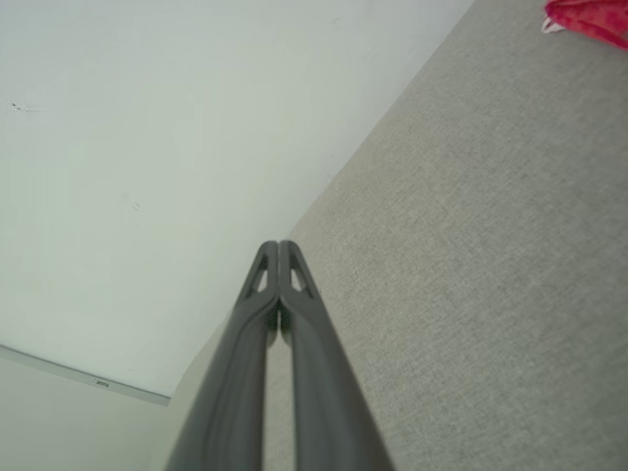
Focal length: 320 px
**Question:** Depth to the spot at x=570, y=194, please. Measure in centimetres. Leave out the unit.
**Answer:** 17.1

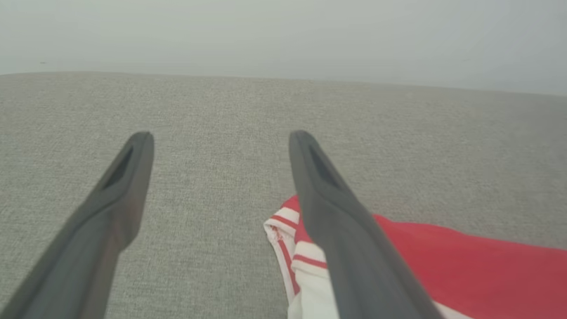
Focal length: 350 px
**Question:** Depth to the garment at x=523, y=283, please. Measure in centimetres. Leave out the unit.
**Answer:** 23.0

